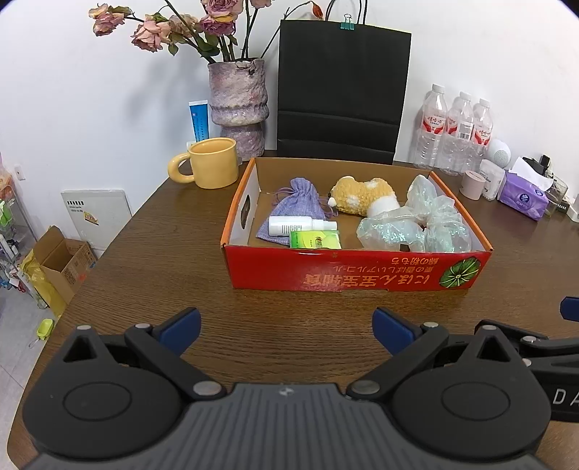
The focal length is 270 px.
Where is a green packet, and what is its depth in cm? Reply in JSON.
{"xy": [316, 239], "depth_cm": 35.0}
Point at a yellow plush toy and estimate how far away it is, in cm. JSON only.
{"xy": [362, 195], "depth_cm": 40.2}
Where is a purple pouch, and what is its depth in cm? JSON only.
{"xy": [300, 201], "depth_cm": 41.3}
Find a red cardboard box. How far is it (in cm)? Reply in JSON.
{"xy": [355, 272], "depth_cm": 29.0}
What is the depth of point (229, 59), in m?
0.447
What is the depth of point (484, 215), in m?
0.463
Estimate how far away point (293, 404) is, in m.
0.053
